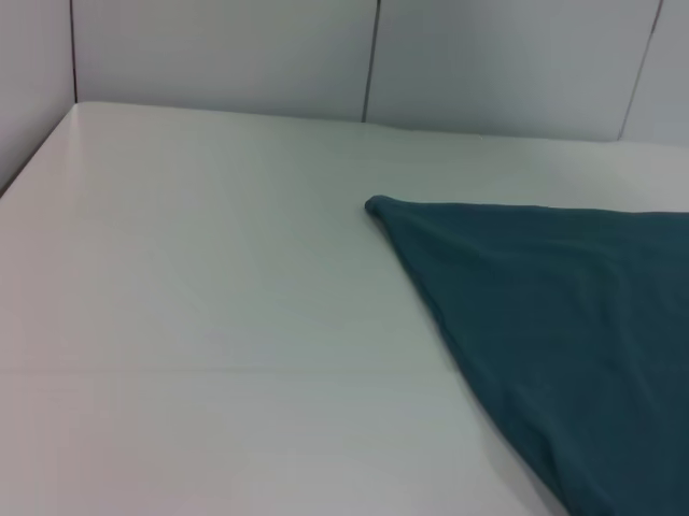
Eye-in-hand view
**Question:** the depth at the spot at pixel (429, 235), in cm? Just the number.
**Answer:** 55

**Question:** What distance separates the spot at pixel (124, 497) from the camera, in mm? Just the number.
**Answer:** 284

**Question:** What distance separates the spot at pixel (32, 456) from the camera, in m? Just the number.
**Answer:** 0.30

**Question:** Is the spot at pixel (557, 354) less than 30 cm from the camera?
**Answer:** no

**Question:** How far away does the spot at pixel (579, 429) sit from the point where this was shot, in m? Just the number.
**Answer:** 0.36

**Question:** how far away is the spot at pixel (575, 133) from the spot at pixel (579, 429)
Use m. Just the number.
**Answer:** 0.70

